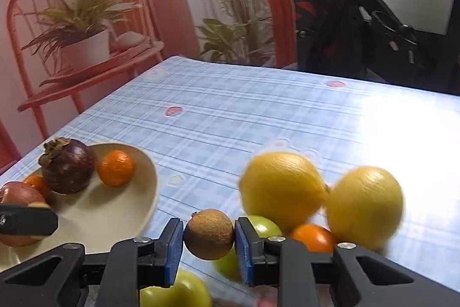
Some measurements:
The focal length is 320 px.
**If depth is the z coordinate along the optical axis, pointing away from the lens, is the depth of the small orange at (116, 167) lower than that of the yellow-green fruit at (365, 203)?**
no

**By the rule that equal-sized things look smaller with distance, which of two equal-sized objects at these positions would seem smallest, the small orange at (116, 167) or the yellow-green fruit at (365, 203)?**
the small orange

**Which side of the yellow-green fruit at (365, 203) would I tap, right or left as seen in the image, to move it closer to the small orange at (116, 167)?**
right

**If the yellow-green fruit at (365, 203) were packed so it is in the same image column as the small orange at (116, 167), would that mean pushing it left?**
yes

